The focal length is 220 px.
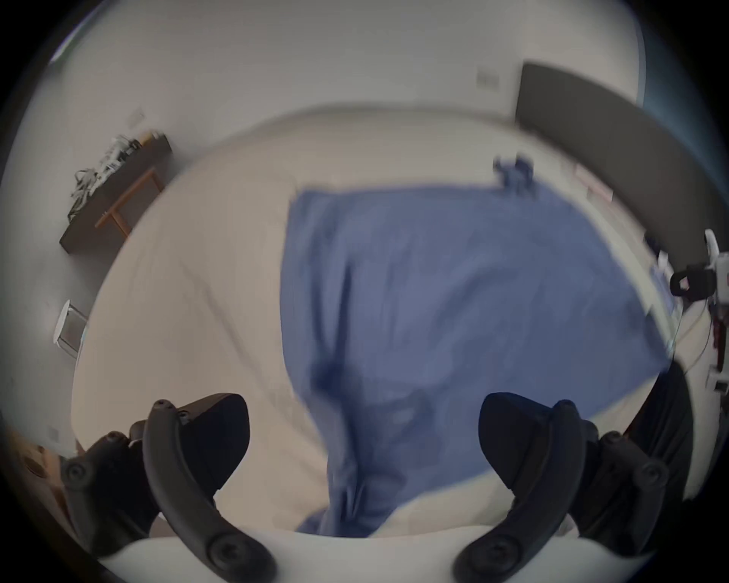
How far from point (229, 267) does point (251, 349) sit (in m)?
0.152

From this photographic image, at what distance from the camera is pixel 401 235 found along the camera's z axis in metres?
0.295

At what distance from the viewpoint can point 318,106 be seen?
870 millimetres

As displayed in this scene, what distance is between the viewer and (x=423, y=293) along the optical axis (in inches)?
9.68

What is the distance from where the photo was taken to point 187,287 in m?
0.277

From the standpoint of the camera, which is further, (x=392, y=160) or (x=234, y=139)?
(x=234, y=139)

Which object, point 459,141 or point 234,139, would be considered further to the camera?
point 234,139

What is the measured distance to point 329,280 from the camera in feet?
0.858

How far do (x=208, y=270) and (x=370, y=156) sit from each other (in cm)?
45.0

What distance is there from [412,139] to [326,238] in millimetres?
524

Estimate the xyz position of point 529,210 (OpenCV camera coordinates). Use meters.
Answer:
(0.349, -0.175, 0.347)

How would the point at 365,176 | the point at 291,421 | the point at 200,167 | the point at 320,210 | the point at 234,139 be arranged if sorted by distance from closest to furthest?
the point at 291,421, the point at 320,210, the point at 365,176, the point at 200,167, the point at 234,139

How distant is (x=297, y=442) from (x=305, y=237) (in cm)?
26.0

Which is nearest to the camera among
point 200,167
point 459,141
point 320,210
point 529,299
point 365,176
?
point 529,299

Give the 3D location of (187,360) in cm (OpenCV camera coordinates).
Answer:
(-23.0, 8.9, 20.9)

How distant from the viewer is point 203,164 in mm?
677

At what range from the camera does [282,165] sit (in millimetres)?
494

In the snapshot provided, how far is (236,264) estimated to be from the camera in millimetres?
295

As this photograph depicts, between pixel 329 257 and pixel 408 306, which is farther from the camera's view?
pixel 329 257

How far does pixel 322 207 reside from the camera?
1.096 feet

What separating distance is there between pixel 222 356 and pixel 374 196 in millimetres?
335

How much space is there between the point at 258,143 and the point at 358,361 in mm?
934

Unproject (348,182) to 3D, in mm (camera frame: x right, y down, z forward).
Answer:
(-33, -224, 403)
